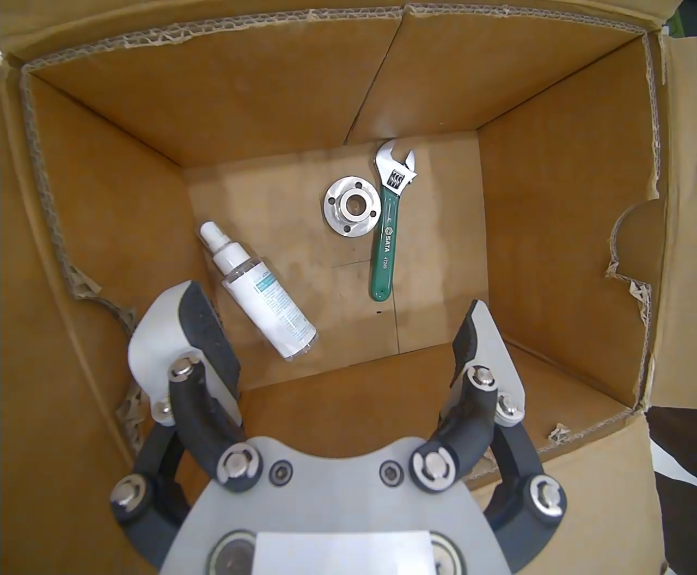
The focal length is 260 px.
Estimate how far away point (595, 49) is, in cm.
12.1
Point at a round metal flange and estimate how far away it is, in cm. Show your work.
Pixel: (352, 206)
Opposite edges: (338, 233), (365, 180)
Apparent size = sqrt((365 - 338)^2 + (233 - 180)^2) = 59 px
Real size: about 4.9 cm
Distance = focal length * real size / apparent size = 260 * 4.9 / 59 = 21.6 cm
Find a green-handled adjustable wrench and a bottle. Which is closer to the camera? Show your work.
Green-handled adjustable wrench: at (395, 176), depth: about 22.5 cm
Bottle: at (250, 282), depth: about 19.1 cm
Compare the depths: 19.1 < 22.5
Closer to the camera: bottle
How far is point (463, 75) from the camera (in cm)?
14.2
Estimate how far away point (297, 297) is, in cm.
24.4
